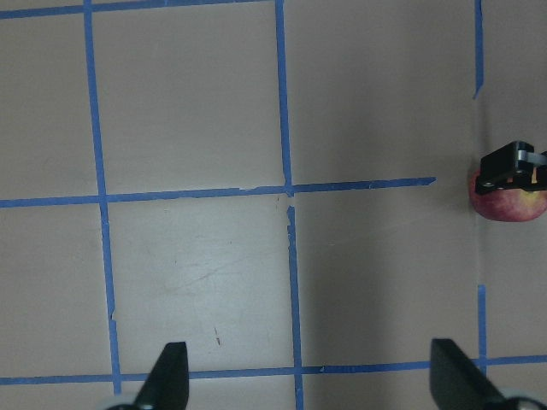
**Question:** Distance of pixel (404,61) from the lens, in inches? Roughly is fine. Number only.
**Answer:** 19

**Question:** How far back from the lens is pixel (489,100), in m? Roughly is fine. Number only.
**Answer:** 0.49

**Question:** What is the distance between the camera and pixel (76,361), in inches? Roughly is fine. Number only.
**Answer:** 21

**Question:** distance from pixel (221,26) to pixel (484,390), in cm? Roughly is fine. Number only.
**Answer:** 48

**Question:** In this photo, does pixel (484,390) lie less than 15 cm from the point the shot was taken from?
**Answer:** yes

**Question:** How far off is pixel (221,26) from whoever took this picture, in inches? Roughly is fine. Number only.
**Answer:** 19

